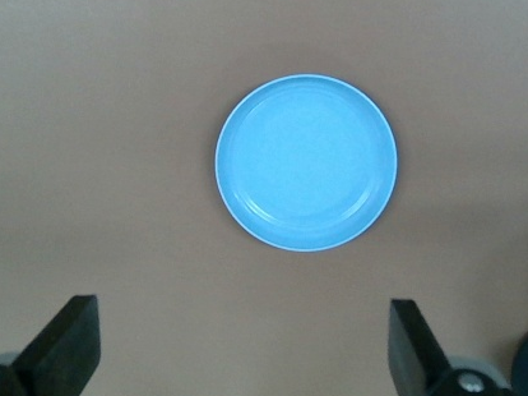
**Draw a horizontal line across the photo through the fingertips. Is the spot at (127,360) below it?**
Yes.

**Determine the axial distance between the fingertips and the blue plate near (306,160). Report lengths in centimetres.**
The axial distance from the jaws to the blue plate near (306,160) is 39.3 centimetres.

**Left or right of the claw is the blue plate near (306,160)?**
To grasp the blue plate near (306,160), the jaws have to slide right.

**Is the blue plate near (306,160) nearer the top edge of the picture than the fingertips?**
Yes.

